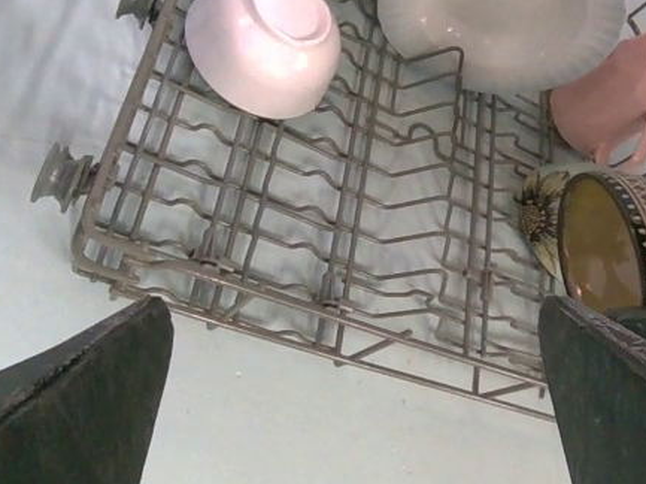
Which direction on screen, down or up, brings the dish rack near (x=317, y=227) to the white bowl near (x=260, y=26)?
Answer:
up
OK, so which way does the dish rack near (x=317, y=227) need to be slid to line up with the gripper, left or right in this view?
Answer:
right
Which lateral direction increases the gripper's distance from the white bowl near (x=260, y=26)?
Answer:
right
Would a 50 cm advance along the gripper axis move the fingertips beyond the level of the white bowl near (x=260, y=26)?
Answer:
yep
